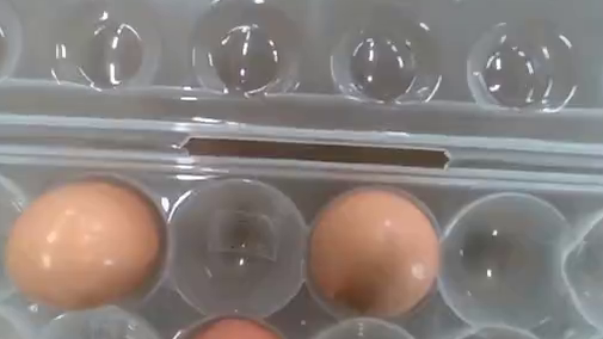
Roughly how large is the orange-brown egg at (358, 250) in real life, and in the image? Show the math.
Real size ≈ 4.0 cm
Endpoints: (309, 245), (439, 259)
Size in pixels = √((439 − 309)² + (259 − 245)²) = 131 px
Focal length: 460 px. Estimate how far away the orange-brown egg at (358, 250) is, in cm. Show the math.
Depth = focal length × real size / size in pixels = 460 × 4.0 / 131 = 14.0 cm
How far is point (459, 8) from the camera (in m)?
0.16
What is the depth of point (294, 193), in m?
0.16
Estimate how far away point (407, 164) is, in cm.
14.8
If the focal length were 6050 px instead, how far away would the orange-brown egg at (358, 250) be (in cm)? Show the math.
Depth = focal length × real size / size in pixels = 6050 × 4.0 / 131 = 184.7 cm
